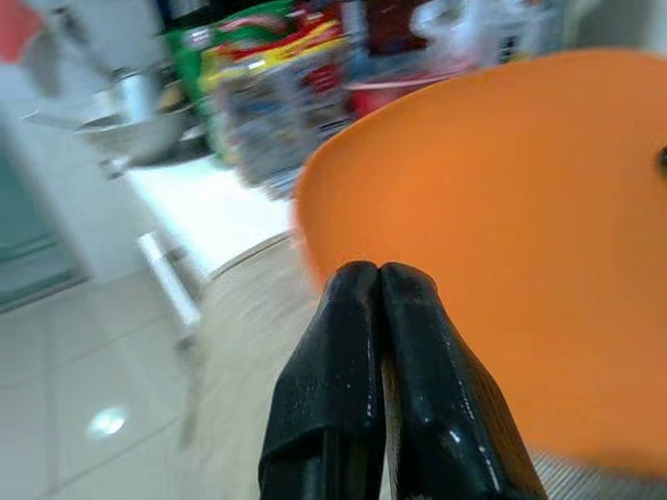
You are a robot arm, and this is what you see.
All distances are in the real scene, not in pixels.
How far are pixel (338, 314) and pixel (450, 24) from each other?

Around 0.391 m

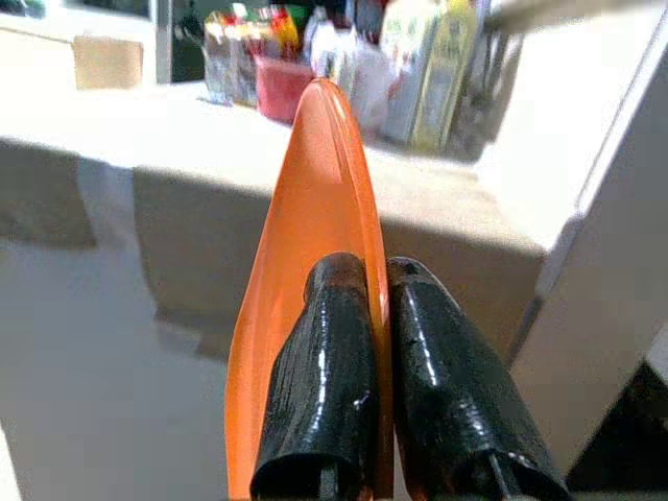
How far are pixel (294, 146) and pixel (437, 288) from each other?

Around 0.127 m

